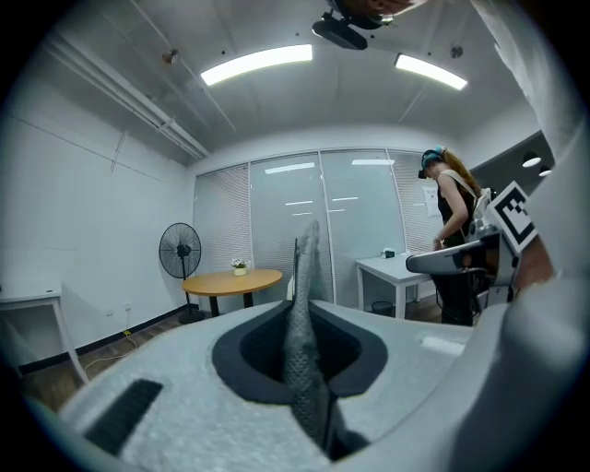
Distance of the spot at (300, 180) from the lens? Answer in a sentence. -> The spot at (300, 180) has a depth from the camera of 1.93 meters.
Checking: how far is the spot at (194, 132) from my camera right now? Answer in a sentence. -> The camera sees the spot at (194, 132) at a depth of 1.96 meters.
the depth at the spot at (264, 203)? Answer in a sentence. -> The z-distance from the camera to the spot at (264, 203) is 1.96 meters.
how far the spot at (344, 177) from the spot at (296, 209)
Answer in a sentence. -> Taking depth into account, the spot at (344, 177) and the spot at (296, 209) are 0.85 meters apart.
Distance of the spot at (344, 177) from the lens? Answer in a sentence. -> Looking through the camera, the spot at (344, 177) is about 1.88 meters away.
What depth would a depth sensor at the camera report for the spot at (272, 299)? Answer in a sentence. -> The image puts the spot at (272, 299) at a depth of 1.85 meters.
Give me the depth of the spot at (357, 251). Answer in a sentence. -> The distance from the camera to the spot at (357, 251) is 1.78 meters.
